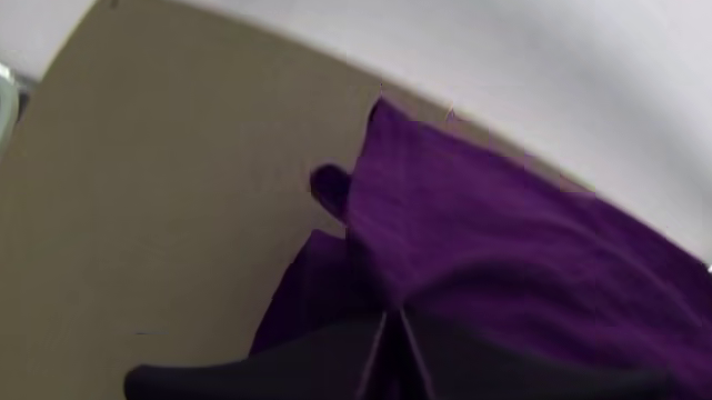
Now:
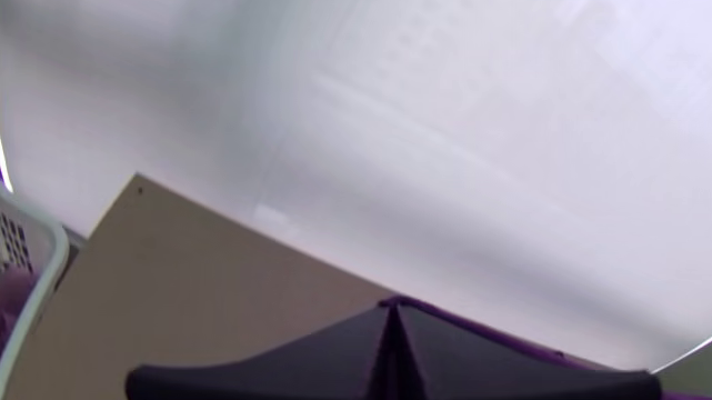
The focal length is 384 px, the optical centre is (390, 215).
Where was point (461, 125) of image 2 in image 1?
out of view
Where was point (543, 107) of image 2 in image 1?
out of view
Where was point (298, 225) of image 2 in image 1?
[344, 21]
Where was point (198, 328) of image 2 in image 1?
[189, 179]
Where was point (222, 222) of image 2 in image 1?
[232, 23]
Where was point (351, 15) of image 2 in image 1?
out of view
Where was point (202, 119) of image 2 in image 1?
out of view
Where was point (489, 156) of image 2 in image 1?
out of view
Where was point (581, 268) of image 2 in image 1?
[704, 127]
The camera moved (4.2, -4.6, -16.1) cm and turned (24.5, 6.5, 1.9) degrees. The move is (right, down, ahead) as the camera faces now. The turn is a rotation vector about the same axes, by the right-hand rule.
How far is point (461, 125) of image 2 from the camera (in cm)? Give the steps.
Same point in image 1: out of view, so can't triangulate
Depth by eye ~ 42.9 cm
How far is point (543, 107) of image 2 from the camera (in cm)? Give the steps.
Same point in image 1: out of view, so can't triangulate
Depth by eye ~ 40.3 cm
